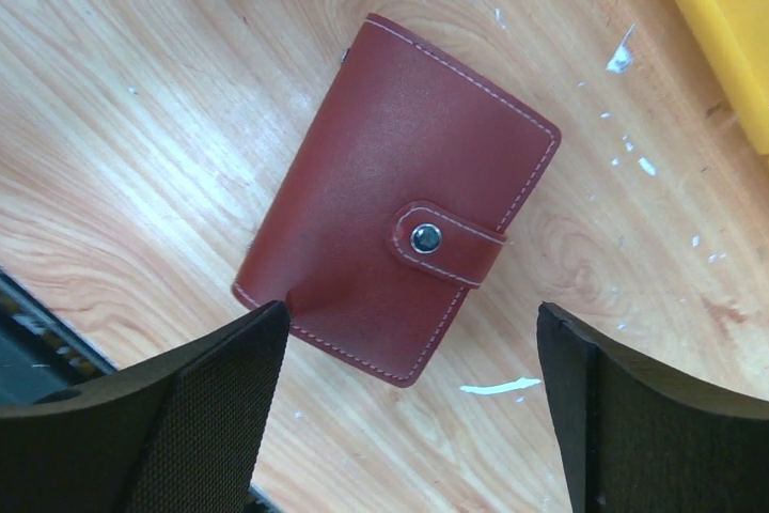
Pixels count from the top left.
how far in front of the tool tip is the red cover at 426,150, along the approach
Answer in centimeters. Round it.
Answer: ~3 cm
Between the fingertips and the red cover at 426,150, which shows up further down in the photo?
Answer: the fingertips
